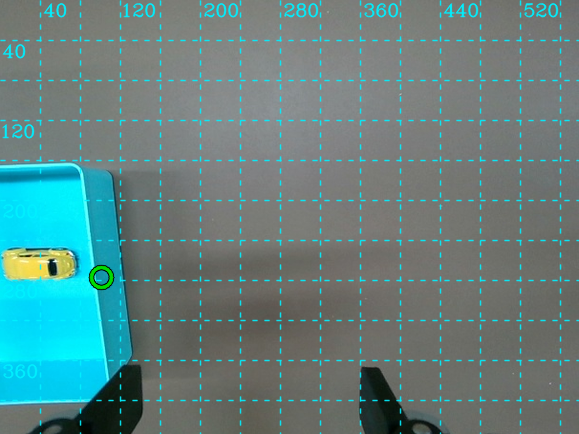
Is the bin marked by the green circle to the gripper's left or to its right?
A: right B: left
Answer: B
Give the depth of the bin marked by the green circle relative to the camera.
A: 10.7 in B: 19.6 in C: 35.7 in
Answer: B
